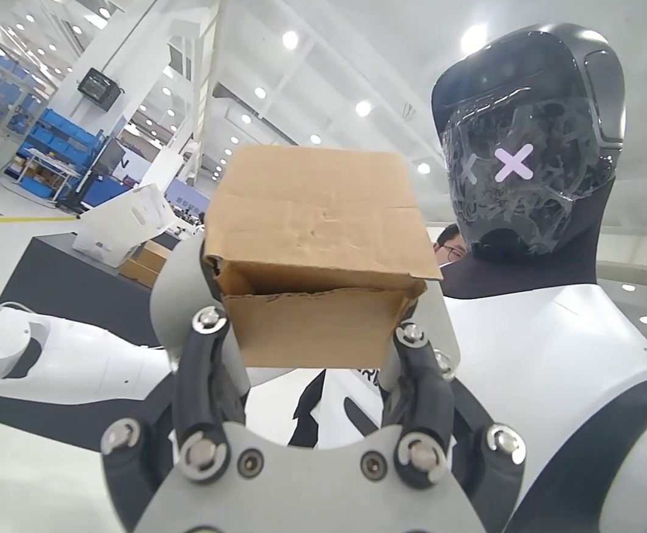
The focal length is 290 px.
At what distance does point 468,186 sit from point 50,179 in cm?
788.4

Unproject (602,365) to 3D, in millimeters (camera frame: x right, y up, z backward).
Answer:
(201, -71, -203)

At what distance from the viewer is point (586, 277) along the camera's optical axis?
271 mm

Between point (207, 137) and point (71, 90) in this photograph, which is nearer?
point (71, 90)

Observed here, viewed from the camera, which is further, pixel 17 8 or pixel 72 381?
pixel 17 8

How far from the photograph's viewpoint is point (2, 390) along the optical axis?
1.065 ft

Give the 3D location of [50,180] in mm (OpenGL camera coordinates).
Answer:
(-5605, 1759, -5434)

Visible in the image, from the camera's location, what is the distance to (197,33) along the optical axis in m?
5.010

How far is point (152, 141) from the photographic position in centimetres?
686.7

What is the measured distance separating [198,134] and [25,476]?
764.8 cm

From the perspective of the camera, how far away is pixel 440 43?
3.785m

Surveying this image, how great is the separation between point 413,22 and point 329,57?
1.526 meters

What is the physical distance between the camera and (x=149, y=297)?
1.091 meters

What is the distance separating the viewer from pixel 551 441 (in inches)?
7.39

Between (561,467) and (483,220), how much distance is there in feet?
0.719

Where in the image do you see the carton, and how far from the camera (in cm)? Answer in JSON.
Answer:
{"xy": [314, 222], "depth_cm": 10.8}

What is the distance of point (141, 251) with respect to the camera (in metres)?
1.135

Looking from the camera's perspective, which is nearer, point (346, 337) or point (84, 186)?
point (346, 337)
